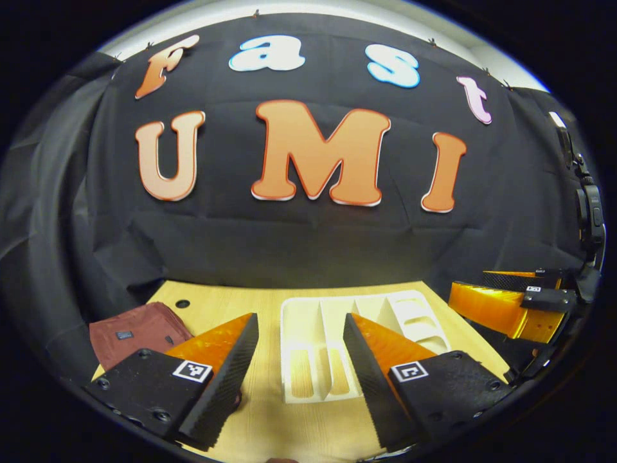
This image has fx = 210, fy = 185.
How far does the black cloth wall at pixel (297, 244) lie from the point of view of this shot? (in inches) Just the number.
27

What's the camera depth reading for the spot at (149, 162)? (in inches) Just the number.
19

If you measured from the camera, how much farther would the spot at (366, 291) be than the spot at (196, 120)? (in inches) Just the number.
13

Measured from the camera, is the spot at (170, 312) farther than the spot at (337, 238)? True or false?
false

What's the range from the camera to the spot at (162, 247)? (in inches) Just the number.
25

Estimate depth: the spot at (242, 257). (in inches) Just the number.
27

